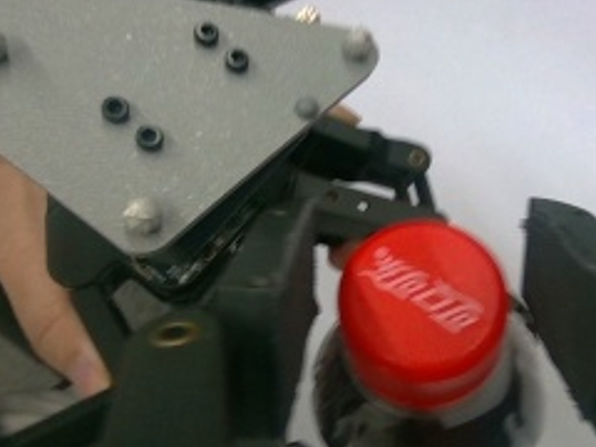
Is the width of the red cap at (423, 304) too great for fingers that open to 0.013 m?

yes

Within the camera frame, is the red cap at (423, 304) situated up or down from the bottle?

up

